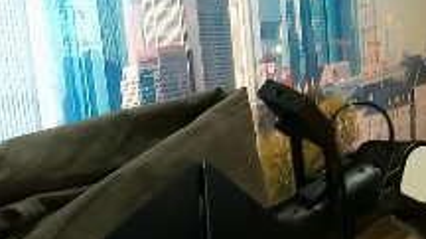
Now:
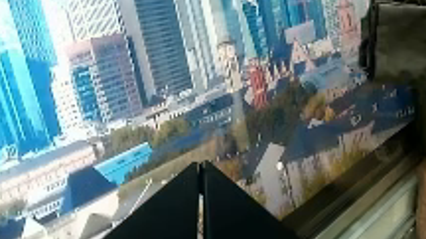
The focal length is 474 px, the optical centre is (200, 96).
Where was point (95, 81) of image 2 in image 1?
[157, 84]
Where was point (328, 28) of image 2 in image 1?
[362, 68]
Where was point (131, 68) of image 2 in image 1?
[187, 77]
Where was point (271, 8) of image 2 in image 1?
[313, 45]
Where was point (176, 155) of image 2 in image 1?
hidden
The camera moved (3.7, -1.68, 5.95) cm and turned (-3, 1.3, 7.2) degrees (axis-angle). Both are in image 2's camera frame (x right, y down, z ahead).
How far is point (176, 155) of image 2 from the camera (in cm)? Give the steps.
Same point in image 1: hidden, so can't triangulate
Depth by eye ≈ 48.1 cm
